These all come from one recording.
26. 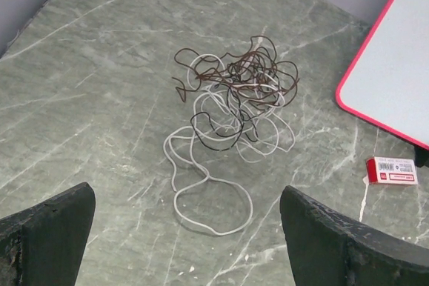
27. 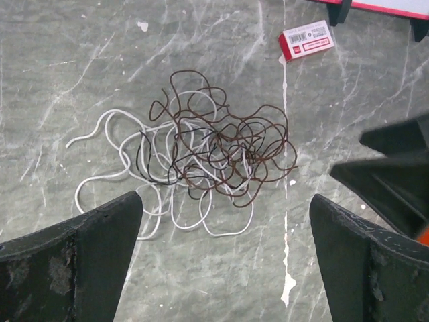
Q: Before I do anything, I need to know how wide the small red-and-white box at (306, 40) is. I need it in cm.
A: Around 3.8 cm.
